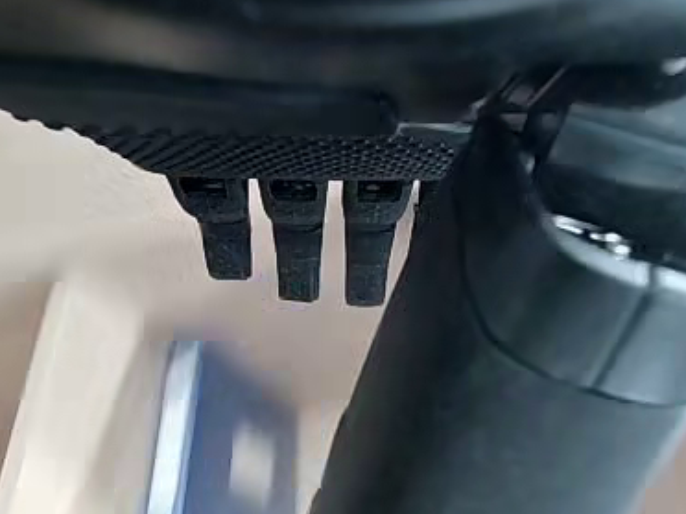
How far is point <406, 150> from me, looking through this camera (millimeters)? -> 84 millimeters
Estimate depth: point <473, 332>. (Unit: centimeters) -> 6.0 centimeters
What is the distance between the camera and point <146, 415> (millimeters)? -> 421 millimeters
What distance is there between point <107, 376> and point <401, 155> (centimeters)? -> 36.7 centimeters
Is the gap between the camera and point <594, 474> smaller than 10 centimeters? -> yes
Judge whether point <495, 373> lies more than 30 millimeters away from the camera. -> yes
